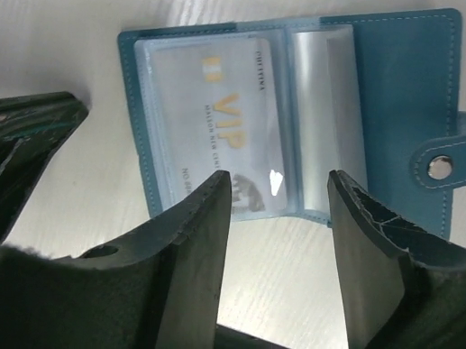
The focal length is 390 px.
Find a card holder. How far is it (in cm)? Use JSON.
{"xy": [350, 105], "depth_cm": 17.1}
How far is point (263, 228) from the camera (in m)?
0.22
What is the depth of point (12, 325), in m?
0.04
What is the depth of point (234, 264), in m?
0.23
